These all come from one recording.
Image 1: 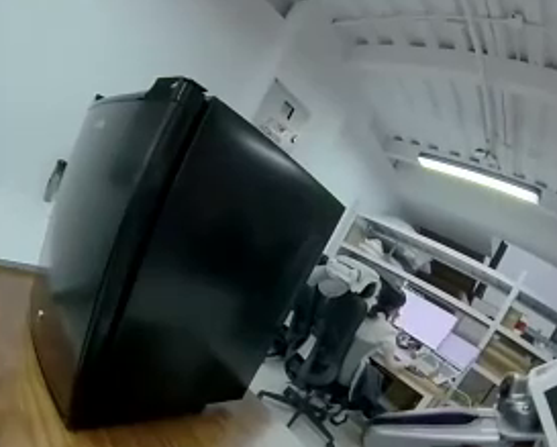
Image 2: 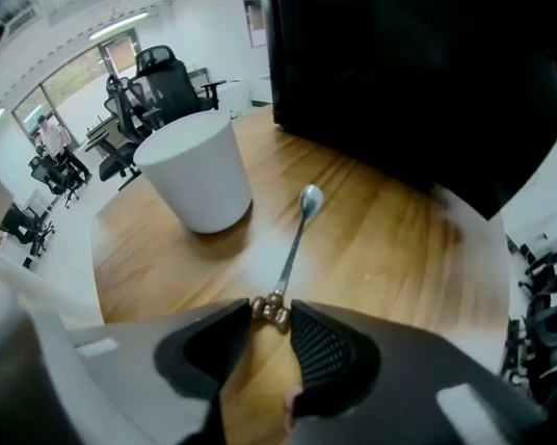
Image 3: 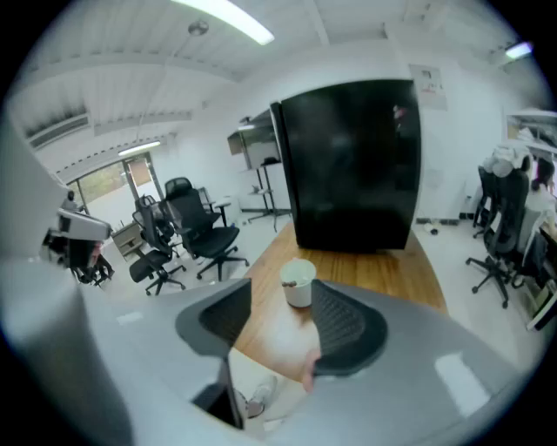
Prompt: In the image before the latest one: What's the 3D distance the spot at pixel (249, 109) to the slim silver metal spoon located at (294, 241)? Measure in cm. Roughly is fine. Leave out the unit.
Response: 296

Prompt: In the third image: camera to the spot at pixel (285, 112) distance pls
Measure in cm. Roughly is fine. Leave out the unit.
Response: 29

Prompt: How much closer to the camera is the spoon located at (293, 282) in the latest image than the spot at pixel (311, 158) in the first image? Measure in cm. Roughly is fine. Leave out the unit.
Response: 265

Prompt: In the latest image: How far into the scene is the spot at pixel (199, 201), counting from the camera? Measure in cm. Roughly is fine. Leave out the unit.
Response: 147

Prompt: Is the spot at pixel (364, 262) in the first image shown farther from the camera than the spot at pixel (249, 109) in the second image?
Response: Yes.

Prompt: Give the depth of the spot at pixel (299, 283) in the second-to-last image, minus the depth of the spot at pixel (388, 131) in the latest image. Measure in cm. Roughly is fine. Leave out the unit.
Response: -9

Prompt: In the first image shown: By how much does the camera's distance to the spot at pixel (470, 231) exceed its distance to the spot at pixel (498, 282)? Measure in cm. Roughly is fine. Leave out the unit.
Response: 91

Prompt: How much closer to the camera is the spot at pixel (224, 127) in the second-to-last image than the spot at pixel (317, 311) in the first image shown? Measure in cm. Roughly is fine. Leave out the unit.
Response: 191

